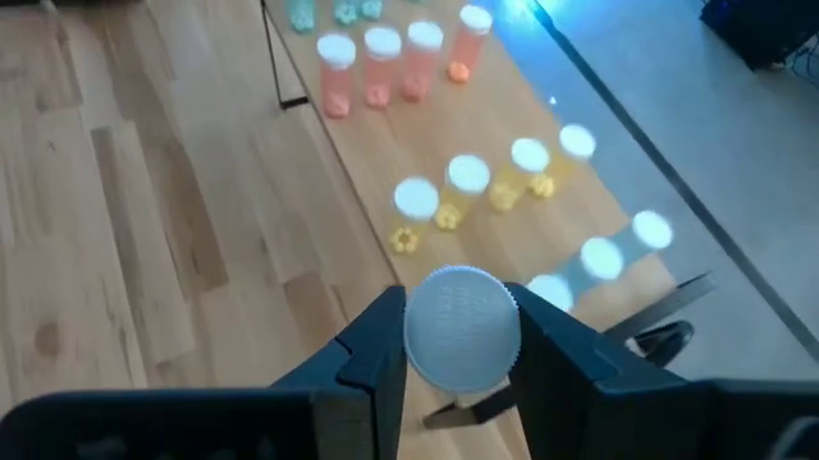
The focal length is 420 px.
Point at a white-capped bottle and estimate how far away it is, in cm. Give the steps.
Pixel: (462, 344)
Edges: (461, 266), (461, 398)
Apparent size = 398 − 266 = 132 px
Physical size ≈ 2.8 cm
Depth = focal length × physical size / apparent size = 420 × 2.8 / 132 = 8.9 cm
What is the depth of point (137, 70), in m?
0.496
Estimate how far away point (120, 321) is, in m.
0.371
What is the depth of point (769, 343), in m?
1.478
